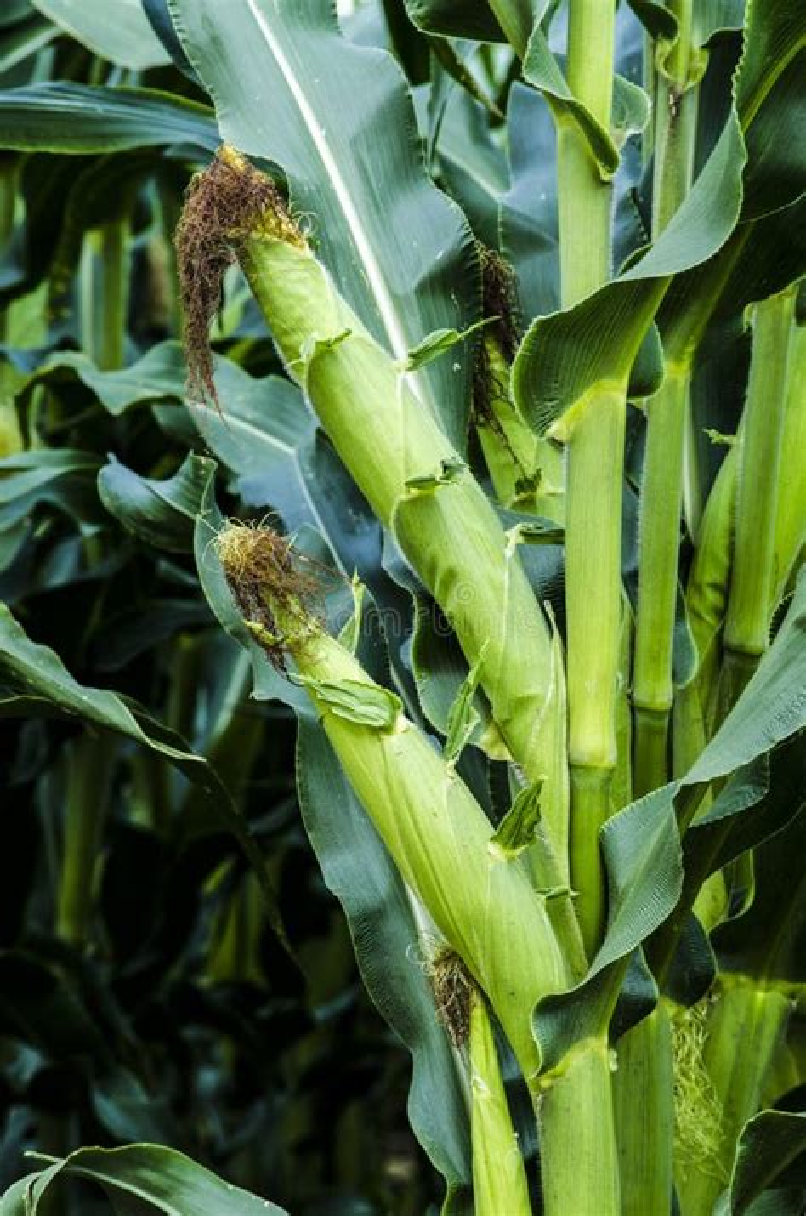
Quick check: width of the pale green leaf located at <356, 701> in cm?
1.5 centimetres

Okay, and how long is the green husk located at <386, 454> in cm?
29.1 centimetres

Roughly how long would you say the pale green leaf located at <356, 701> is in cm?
4.1 centimetres

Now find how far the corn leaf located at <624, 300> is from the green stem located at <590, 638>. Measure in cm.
13.2 centimetres

